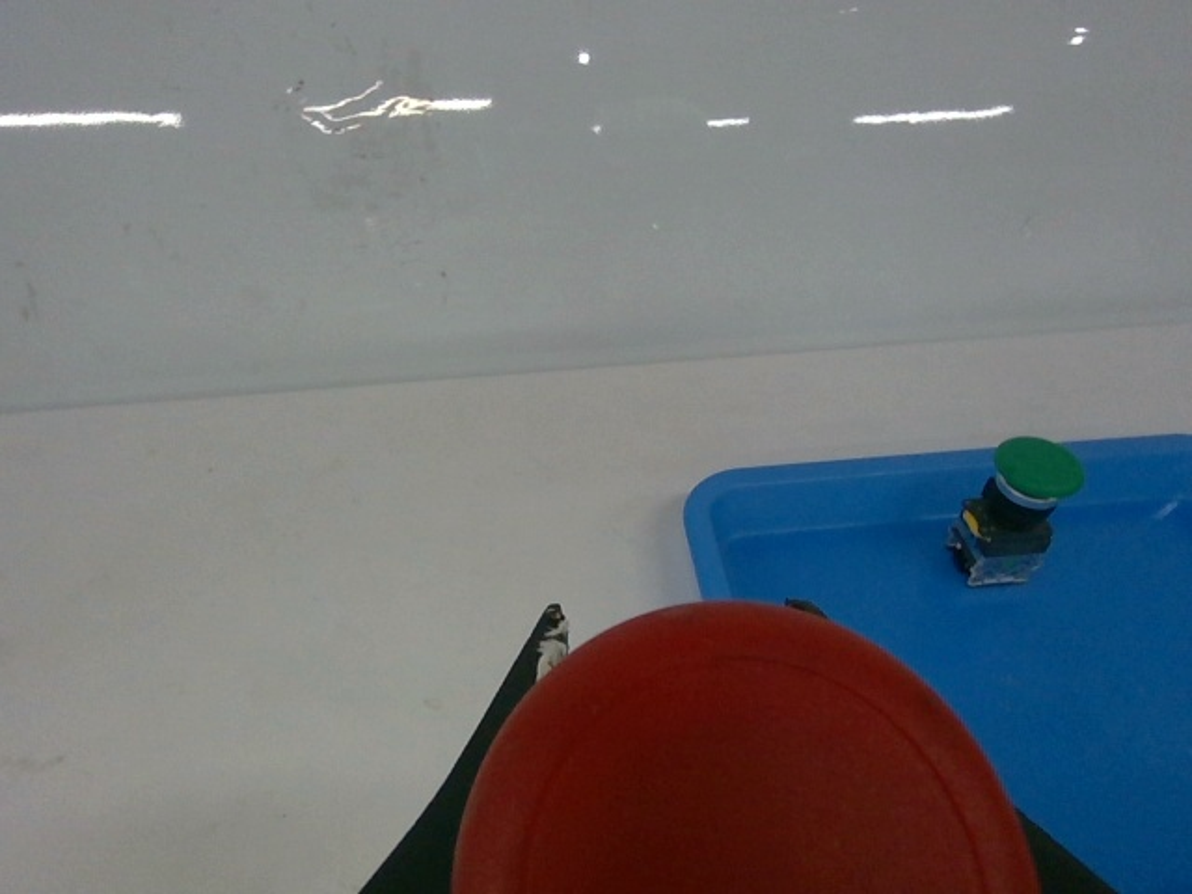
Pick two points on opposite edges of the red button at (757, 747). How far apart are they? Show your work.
True span ≈ 4.5 cm
Edge pixels: (490, 747), (980, 747)
Span in pixels = 980 - 490 = 490 px
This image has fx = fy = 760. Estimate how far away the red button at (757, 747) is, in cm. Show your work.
Distance from the camera = focal length * true span / span in pixels = 760 * 4.5 / 490 = 7.0 cm
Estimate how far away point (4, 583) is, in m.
0.383
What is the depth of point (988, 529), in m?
0.355
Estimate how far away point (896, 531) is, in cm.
40.5
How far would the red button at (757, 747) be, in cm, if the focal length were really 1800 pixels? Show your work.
Distance from the camera = focal length * true span / span in pixels = 1800 * 4.5 / 490 = 16.5 cm
